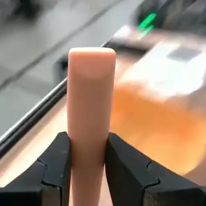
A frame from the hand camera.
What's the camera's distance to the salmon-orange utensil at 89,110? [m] The salmon-orange utensil at 89,110 sits about 0.09 meters away.
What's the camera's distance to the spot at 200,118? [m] The spot at 200,118 sits about 0.40 meters away.
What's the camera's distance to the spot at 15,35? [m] The spot at 15,35 sits about 2.95 meters away.
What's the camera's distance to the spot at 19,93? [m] The spot at 19,93 sits about 1.97 meters away.
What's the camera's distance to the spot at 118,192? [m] The spot at 118,192 sits about 0.09 meters away.
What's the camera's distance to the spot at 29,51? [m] The spot at 29,51 sits about 2.56 meters away.
